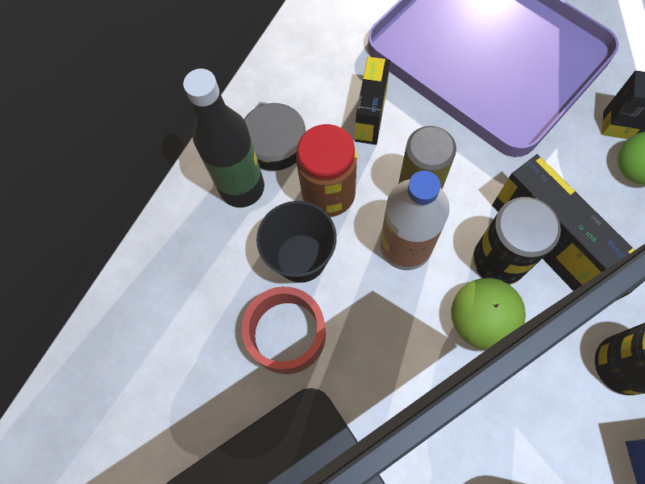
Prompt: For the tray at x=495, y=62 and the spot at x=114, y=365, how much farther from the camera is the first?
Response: About 113 mm

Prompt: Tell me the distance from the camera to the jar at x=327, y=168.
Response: About 626 mm

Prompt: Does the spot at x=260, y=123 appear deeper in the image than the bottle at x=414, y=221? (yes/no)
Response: Yes

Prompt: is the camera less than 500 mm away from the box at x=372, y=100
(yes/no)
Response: No

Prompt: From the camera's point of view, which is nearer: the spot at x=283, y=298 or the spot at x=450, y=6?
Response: The spot at x=283, y=298

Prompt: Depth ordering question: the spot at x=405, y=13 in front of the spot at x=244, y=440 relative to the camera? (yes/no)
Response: No

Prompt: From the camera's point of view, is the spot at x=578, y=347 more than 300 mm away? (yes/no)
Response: Yes

